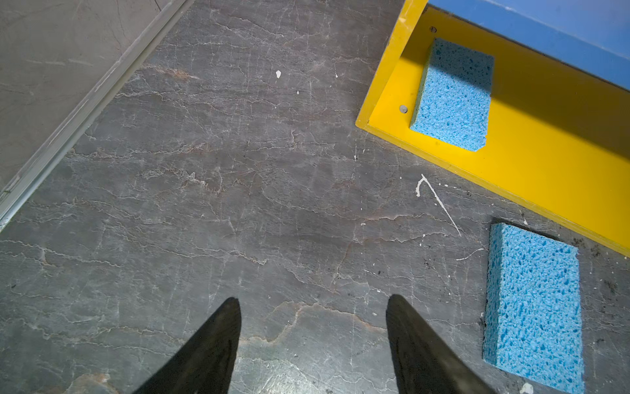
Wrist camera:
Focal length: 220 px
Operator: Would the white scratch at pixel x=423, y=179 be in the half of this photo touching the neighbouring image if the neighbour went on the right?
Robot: Yes
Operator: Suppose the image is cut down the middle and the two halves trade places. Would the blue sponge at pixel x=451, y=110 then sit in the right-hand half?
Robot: No
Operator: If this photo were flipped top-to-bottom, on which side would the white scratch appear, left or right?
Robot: Right
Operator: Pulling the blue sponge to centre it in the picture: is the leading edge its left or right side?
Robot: Left
